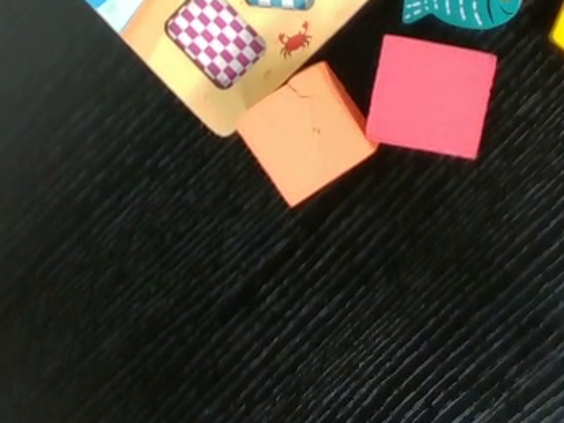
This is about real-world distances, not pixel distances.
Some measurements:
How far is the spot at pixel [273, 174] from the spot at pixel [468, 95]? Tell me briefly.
Around 69 mm.

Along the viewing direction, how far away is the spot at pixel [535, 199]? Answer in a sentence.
The depth is 341 mm.

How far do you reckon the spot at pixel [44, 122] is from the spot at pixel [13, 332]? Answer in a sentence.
It comes to 79 mm.

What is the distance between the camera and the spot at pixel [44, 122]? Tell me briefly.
Looks like 358 mm.

